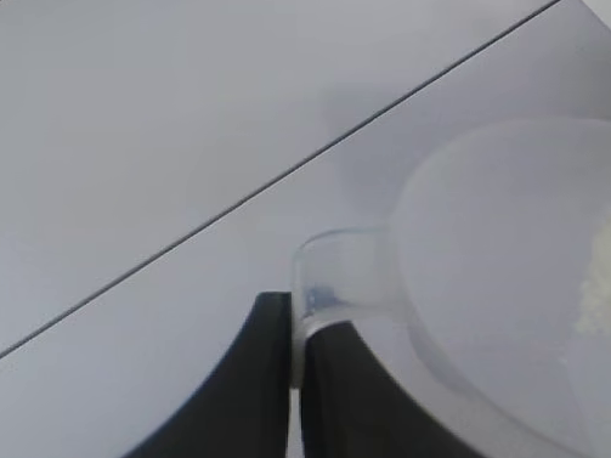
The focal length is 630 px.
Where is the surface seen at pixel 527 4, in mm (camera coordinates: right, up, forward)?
(145, 147, 402)

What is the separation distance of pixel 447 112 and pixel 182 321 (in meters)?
0.211

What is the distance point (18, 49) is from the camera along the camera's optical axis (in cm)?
45.2

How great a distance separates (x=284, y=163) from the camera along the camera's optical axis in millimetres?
408

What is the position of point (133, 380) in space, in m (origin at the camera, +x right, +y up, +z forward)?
(-0.105, -0.092, 0.391)

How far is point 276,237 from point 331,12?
16.1 cm

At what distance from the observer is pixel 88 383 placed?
39.2 centimetres

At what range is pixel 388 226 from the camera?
0.384 metres

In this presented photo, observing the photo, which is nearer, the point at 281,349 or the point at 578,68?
the point at 281,349

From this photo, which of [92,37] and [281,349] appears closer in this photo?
[281,349]

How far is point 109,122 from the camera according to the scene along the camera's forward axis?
0.430 m

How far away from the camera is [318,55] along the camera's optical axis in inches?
16.55

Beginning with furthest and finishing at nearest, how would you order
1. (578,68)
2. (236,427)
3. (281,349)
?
(578,68) → (281,349) → (236,427)

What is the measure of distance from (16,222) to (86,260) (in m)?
0.057

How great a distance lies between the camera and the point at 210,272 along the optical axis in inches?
15.78

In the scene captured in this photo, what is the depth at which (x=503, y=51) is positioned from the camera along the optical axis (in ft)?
1.296

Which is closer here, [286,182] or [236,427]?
[236,427]

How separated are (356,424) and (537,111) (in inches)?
13.68

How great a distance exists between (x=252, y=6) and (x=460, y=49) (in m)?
0.150

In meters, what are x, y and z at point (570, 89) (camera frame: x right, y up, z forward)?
(0.163, 0.086, 0.383)

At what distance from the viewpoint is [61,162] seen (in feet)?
1.399

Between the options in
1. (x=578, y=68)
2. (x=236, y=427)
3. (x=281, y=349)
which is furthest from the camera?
(x=578, y=68)

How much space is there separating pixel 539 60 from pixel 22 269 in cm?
35.7
